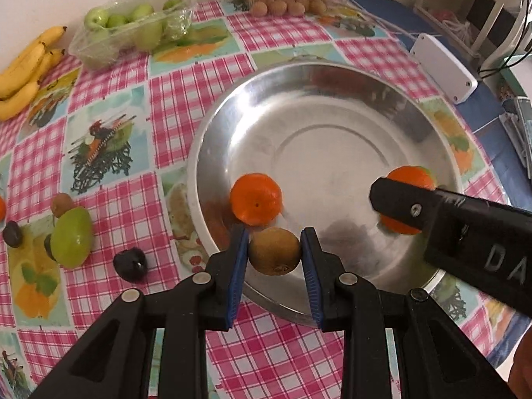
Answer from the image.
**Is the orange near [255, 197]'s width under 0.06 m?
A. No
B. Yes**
B

